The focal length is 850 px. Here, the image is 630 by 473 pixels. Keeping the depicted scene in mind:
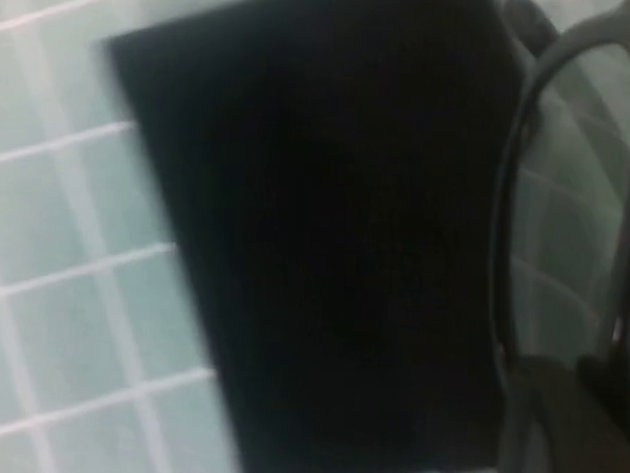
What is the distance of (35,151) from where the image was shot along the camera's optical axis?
0.325m

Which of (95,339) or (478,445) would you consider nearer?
(478,445)

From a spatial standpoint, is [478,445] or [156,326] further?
[156,326]

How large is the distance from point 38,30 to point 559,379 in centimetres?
28.4

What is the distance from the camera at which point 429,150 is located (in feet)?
0.994

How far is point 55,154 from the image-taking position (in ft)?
1.068

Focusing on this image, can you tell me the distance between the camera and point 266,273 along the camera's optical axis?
11.69 inches

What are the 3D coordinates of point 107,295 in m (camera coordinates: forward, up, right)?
(0.317, -0.022, -0.079)

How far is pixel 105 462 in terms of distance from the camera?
0.307 m

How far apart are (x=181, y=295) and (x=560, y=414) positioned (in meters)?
0.233

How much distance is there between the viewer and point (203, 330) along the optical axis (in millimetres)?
312

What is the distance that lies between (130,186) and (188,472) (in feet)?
0.362

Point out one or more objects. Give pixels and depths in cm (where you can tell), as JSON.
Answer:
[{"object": "case", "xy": [336, 224], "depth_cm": 29.7}, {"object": "glasses", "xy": [583, 198]}]

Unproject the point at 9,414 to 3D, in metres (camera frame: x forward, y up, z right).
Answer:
(0.308, -0.066, -0.113)

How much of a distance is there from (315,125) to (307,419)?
0.339 feet

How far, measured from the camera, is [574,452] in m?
0.087

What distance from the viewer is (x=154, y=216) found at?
0.323m
